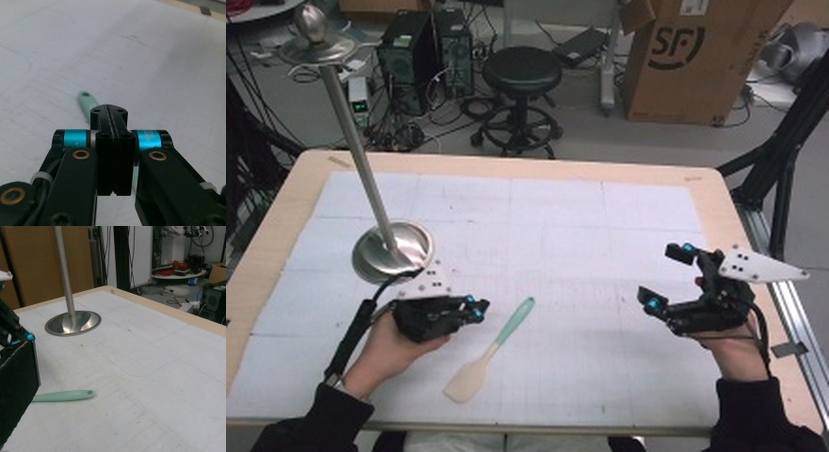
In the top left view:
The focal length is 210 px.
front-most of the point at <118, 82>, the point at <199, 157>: the point at <199, 157>
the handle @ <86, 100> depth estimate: 8.2 inches
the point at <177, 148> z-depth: 7.7 inches
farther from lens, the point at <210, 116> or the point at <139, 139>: the point at <210, 116>
